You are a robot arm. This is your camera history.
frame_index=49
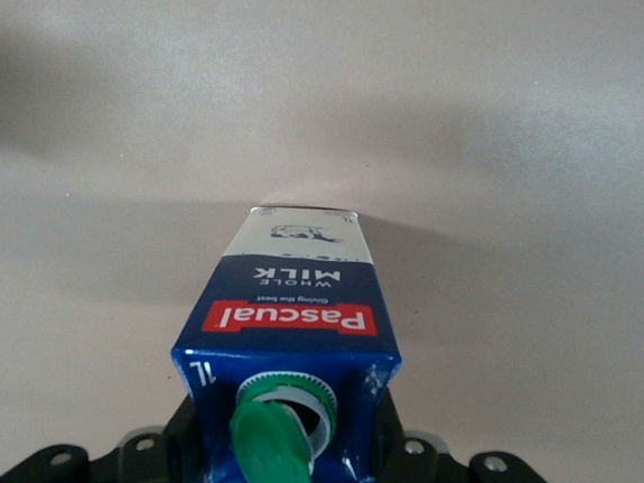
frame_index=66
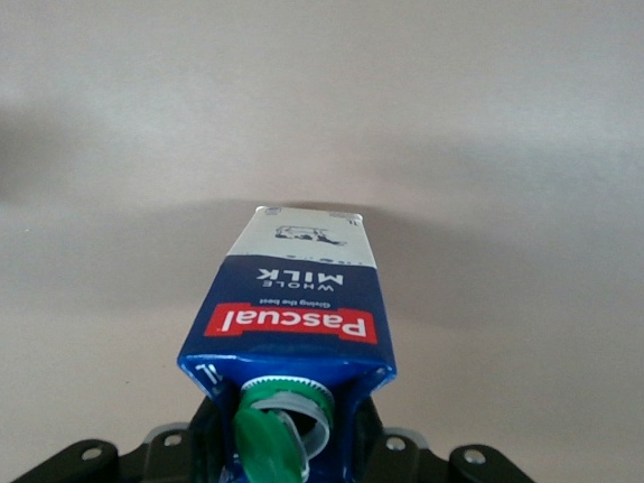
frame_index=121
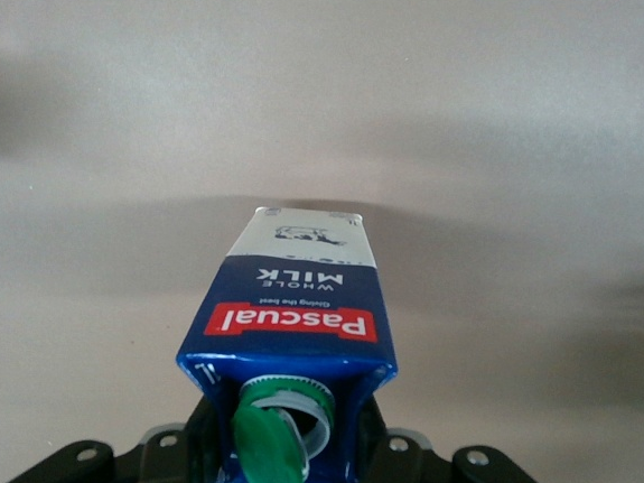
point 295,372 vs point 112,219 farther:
Point 112,219.
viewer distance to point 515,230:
370 mm.
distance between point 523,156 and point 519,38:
88 mm.
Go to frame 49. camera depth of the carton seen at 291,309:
150 mm.
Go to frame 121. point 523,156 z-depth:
354 mm.
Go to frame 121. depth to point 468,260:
377 mm.
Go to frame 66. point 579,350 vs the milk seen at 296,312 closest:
The milk seen at 296,312.
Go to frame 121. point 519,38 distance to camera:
332 mm.
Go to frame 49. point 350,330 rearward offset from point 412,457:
29 mm.
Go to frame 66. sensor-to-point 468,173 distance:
358 mm.
